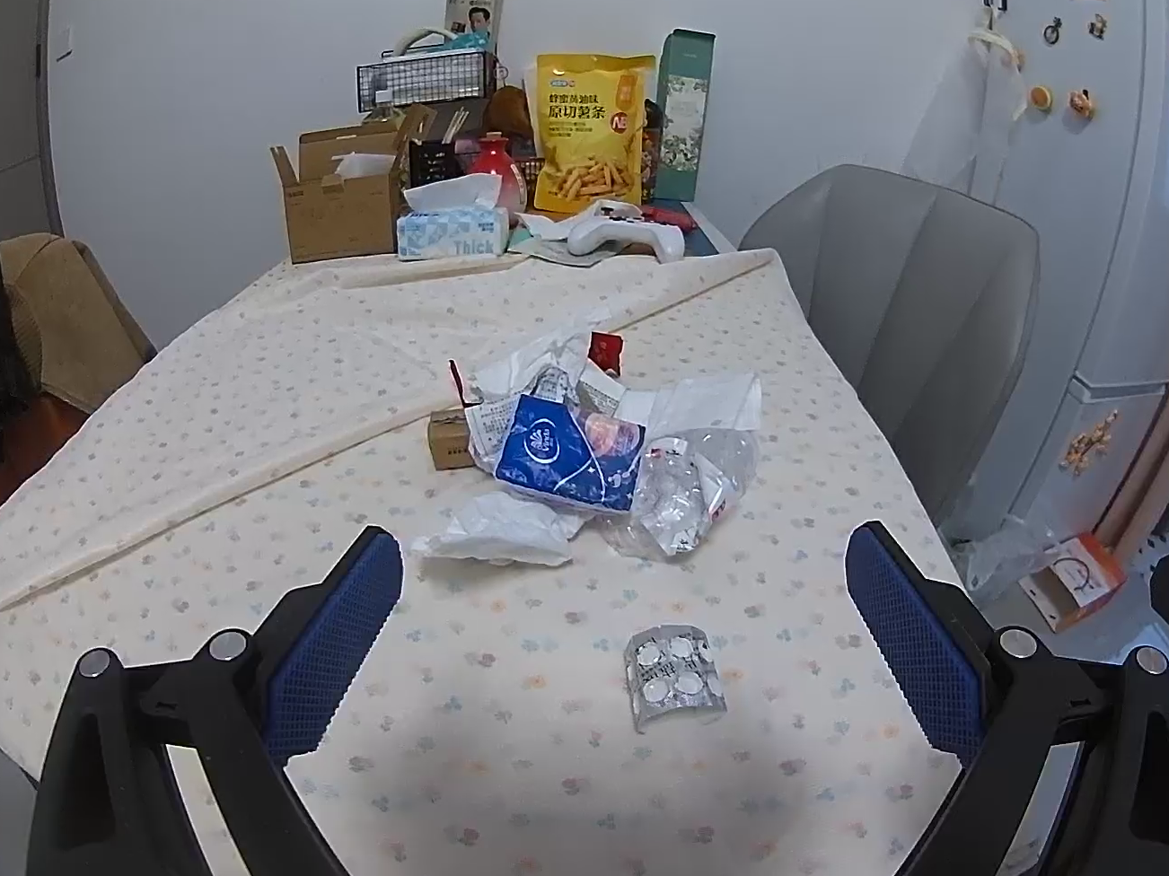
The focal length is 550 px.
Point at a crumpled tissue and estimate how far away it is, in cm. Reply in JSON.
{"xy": [499, 530], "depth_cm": 25.5}
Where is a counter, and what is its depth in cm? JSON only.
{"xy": [172, 447], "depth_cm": 32.5}
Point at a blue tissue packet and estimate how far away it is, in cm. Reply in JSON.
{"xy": [572, 455], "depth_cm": 29.3}
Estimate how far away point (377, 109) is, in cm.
81.2
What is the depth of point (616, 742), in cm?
19.5
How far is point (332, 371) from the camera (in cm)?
43.5
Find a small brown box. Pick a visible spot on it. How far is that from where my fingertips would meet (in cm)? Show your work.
Where the fingertips would meet: pixel (618, 519), depth ≈ 13.1 cm
Small brown box: pixel (447, 439), depth ≈ 33.4 cm
Ahead = object depth - fingertip depth = 33.4 - 13.1 = 20.3 cm
Right of the fingertips ≈ -10.8 cm
Down from the fingertips ≈ 0.5 cm
Total distance = √(ahead² + right² + down²) = √(20.3² + (-10.8)² + 0.5²) = 23.0 cm
